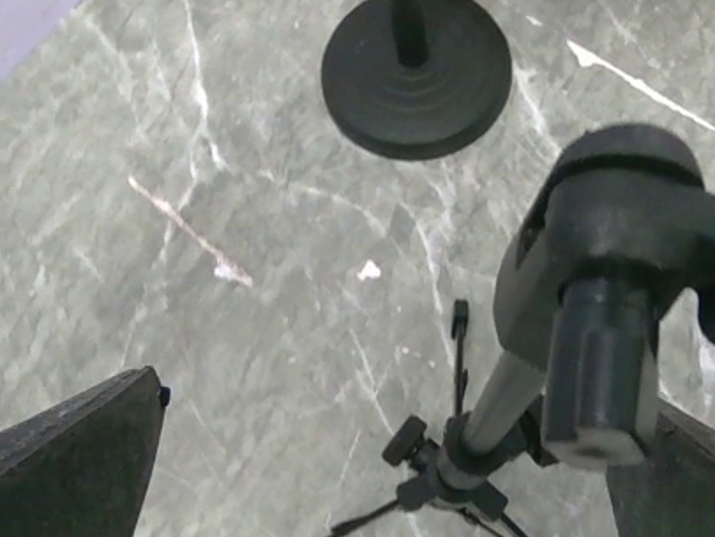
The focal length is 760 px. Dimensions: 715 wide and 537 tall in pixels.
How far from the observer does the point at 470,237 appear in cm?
41.4

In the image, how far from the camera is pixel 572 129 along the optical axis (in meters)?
0.425

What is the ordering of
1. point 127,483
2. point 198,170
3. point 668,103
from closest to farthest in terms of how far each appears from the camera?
point 127,483, point 668,103, point 198,170

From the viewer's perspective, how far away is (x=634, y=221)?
0.288ft

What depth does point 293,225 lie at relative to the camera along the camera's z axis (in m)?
0.433

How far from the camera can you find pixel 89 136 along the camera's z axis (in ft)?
1.558

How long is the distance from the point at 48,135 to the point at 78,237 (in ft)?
0.242

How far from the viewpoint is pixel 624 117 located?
422mm

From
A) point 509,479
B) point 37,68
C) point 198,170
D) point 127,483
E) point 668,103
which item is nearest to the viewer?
point 127,483

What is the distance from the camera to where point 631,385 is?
81 millimetres

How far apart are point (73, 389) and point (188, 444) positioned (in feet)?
0.243

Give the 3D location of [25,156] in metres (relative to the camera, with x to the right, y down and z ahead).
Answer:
(-0.200, -0.067, 0.478)

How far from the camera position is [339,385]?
39.9 cm

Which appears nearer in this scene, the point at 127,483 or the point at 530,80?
the point at 127,483

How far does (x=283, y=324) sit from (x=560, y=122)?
0.628 ft

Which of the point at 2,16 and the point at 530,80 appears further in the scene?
the point at 2,16

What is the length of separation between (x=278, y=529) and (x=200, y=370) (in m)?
0.094

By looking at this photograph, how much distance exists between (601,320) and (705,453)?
28 mm

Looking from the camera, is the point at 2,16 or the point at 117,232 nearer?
the point at 117,232

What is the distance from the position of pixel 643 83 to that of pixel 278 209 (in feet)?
0.720

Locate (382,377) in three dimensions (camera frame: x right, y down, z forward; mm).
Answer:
(14, 57, 396)

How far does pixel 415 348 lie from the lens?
39.8 cm

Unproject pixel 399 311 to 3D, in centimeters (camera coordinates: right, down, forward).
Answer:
(2.3, 2.3, 40.6)
